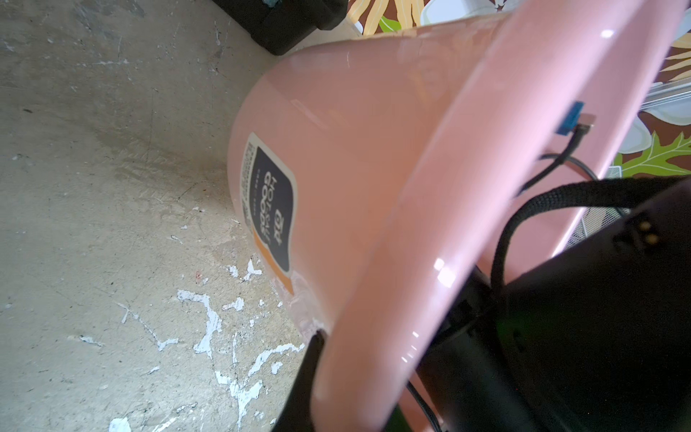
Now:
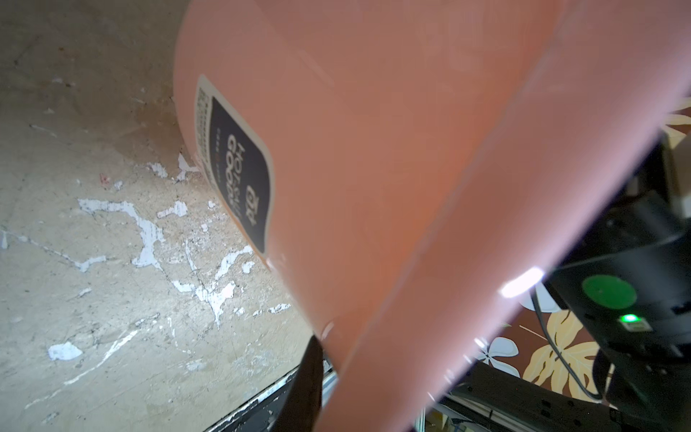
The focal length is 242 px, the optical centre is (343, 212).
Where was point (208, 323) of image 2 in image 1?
[231, 423]
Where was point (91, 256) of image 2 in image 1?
[169, 338]
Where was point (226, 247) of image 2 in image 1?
[263, 344]
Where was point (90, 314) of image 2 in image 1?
[150, 392]
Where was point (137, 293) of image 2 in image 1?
[187, 378]
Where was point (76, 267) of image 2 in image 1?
[157, 346]
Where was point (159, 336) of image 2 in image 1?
[189, 429]
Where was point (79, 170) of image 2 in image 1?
[186, 267]
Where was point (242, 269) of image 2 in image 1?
[271, 368]
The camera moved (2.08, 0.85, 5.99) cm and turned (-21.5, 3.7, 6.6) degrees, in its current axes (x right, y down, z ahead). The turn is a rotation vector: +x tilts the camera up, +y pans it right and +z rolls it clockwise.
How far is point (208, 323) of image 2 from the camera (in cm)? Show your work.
Same point in image 1: (231, 423)
Lens distortion: small, but non-square pixels can throw off triangulation
Estimated depth ≈ 24.9 cm
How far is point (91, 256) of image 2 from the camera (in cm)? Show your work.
Same point in image 1: (169, 338)
Lens distortion: small, but non-square pixels can throw off triangulation
Estimated depth ≈ 17.9 cm
